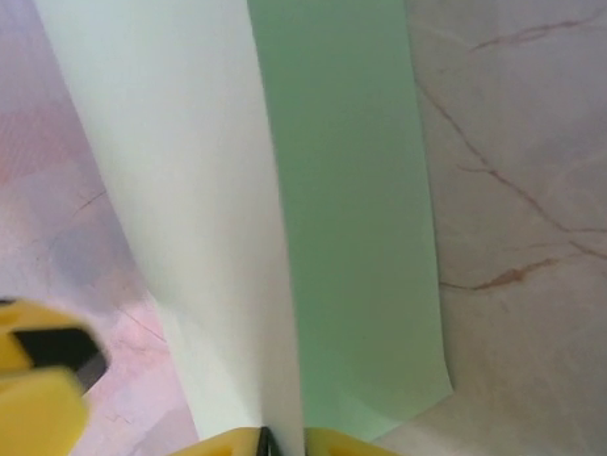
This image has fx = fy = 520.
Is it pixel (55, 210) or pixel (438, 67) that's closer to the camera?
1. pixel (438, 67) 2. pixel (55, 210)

1

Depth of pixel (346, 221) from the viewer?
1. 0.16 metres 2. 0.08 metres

2

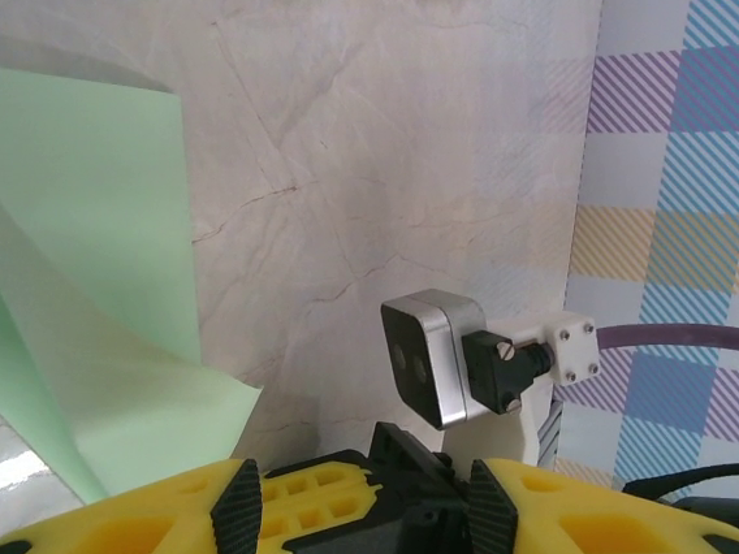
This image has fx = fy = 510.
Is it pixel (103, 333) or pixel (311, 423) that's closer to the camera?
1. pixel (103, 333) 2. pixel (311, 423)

1

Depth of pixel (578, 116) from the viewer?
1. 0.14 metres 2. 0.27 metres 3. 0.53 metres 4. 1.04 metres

3

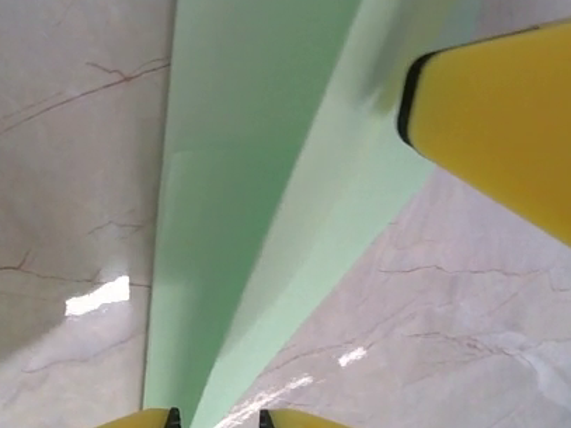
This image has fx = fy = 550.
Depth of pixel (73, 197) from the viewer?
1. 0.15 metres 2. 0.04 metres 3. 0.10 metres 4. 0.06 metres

3

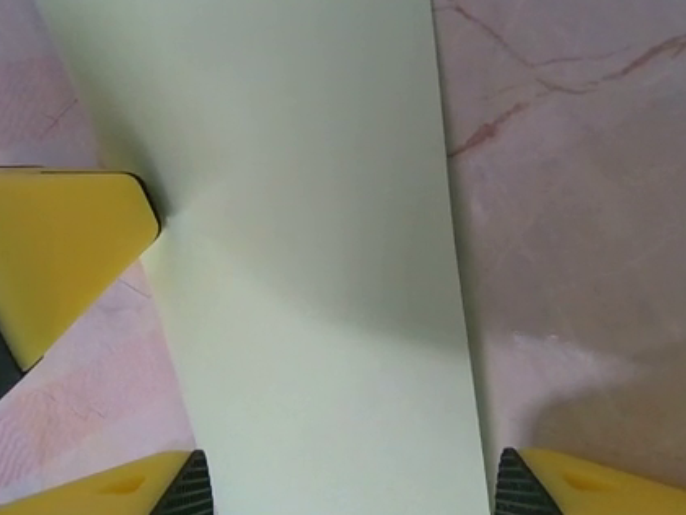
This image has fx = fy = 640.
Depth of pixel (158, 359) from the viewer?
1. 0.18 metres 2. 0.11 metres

1

